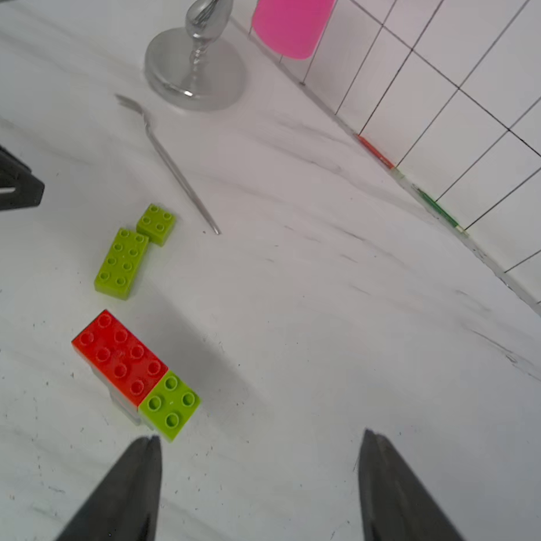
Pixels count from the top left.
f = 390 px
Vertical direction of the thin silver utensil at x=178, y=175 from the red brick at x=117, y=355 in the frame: up
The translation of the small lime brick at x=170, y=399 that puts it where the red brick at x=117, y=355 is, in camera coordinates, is 0.04 meters left, 0.03 meters up and 0.00 meters forward.
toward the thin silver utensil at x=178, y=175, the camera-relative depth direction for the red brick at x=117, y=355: farther
